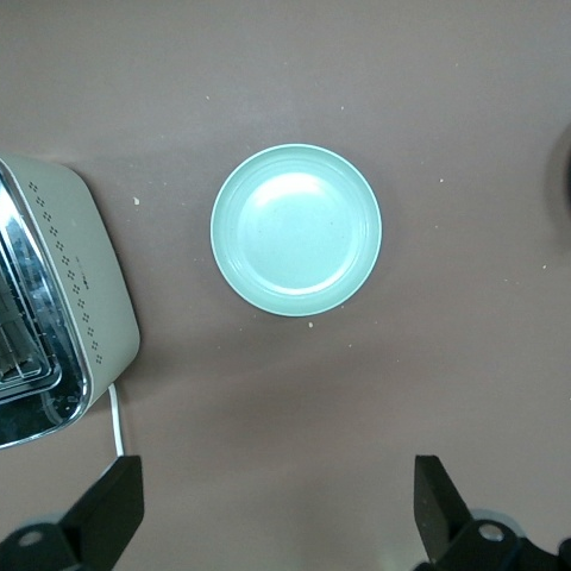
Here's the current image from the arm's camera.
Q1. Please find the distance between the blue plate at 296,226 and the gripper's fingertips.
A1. 40.9 centimetres

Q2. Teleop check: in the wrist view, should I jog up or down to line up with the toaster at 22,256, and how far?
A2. up 7.2 centimetres

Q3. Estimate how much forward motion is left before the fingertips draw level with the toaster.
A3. 20.1 centimetres

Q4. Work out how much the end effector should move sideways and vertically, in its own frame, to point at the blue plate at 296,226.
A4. left 0.6 centimetres / up 10.4 centimetres

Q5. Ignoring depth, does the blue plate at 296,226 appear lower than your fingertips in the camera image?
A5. no

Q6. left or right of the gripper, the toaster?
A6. left

